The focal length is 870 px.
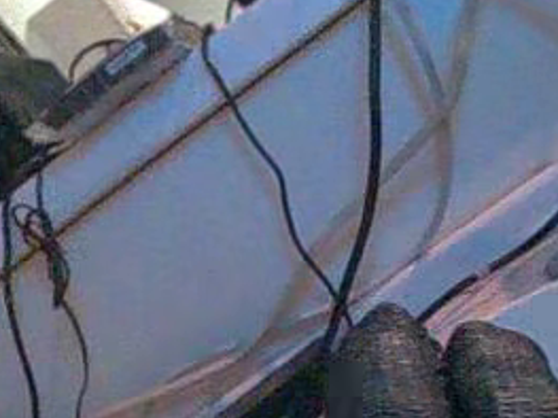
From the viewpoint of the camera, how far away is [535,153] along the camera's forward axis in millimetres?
568

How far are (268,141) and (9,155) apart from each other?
194mm

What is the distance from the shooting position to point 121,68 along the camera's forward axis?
0.53m

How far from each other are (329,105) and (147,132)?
0.12 m

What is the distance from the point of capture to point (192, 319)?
0.60 m

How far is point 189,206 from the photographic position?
586 millimetres

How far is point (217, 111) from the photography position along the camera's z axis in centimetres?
57.5

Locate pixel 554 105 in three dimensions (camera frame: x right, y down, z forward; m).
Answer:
(0.182, -0.069, 0.562)

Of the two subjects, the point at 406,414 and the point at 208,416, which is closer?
the point at 406,414

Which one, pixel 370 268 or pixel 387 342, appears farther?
pixel 370 268

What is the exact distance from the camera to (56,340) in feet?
2.01

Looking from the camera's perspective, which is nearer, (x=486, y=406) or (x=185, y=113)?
(x=486, y=406)

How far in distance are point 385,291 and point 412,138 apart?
4.12 inches

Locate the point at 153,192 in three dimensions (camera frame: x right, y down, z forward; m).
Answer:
(-0.083, -0.010, 0.588)

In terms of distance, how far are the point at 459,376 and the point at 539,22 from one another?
1.678 ft

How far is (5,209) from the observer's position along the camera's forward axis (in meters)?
0.59

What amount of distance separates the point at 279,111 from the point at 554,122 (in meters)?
0.18

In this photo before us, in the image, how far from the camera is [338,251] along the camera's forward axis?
57.3 centimetres

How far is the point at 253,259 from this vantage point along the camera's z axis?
0.59 m

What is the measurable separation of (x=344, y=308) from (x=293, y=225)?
66 mm

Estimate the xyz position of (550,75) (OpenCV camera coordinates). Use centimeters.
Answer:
(17.7, -8.7, 55.8)
